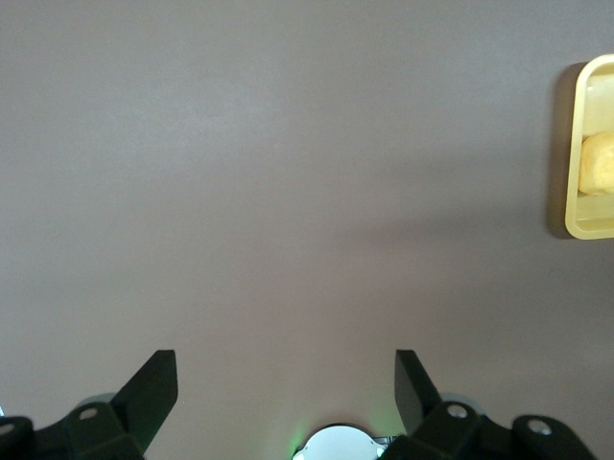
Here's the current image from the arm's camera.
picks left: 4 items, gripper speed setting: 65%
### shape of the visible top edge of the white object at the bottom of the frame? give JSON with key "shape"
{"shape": "curved"}

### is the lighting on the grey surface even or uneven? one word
uneven

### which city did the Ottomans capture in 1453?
The Ottomans captured Constantinople in 1453.

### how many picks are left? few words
4 items

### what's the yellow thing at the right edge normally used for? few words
holding small items

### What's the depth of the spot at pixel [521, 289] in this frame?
It's roughly 61.2cm from the lens.

